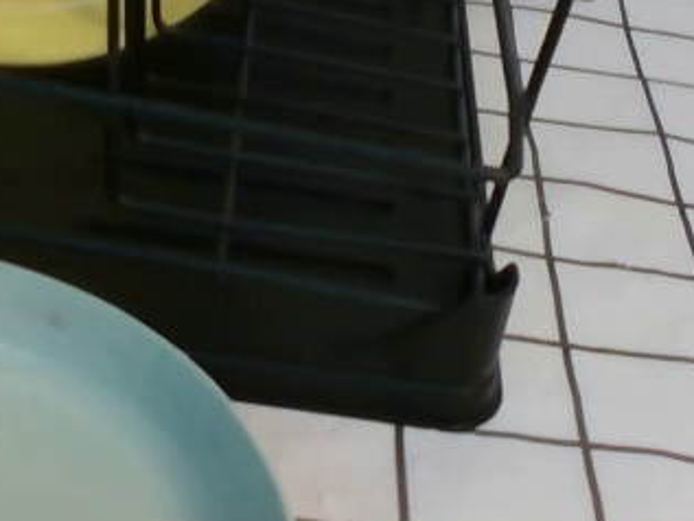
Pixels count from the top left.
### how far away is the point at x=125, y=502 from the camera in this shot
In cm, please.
That's 30.2 cm.

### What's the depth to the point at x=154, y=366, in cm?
That's 31.6 cm.

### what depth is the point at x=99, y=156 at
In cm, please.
Roughly 39.4 cm.

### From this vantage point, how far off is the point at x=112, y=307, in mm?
About 321 mm.

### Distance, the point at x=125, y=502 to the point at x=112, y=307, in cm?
Approximately 4.9 cm.

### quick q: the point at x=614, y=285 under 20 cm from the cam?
no

